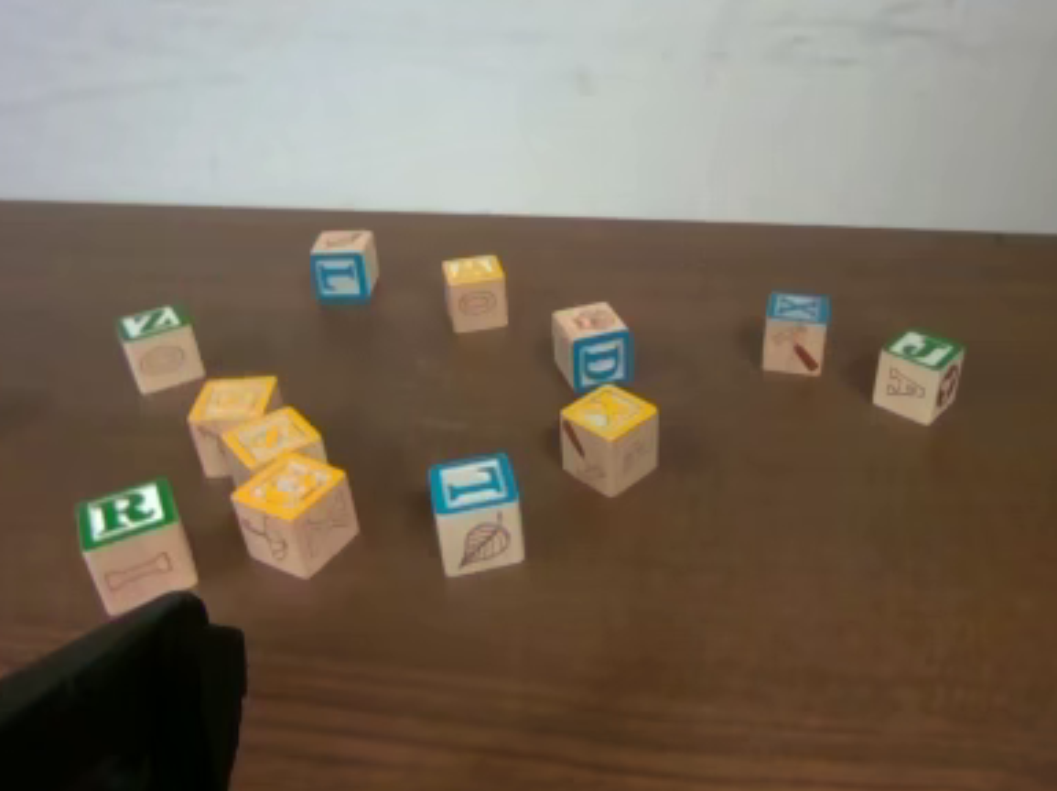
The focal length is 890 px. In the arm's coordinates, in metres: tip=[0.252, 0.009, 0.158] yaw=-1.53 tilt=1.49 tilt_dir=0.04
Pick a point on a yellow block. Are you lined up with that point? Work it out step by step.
Yellow block: at (297, 479)
Spot straight below the gripper: below the picture
Gap right in the picture ≈ -0.137 m
Gap up in the picture ≈ 0.199 m
Picture right, in the arm's axes = (cos(yaw), sin(yaw)) = (cos(-1.53), sin(-1.53)) = (0.041, -0.999)
Picture up, in the arm's axes = (-sin(yaw), cos(yaw)) = (0.999, 0.041)
Move = gap right × picture right + gap up × picture up = -0.137 × (0.041, -0.999) + 0.199 × (0.999, 0.041) = (0.193, 0.145) m
Goal = tip + move = (0.252, 0.009) + (0.193, 0.145) = (0.445, 0.154) m
Length of the move = √(0.193² + 0.145²) = 0.241 m
Lined up (within 0.02 m)? 0.241 ≥ 0.02, so no
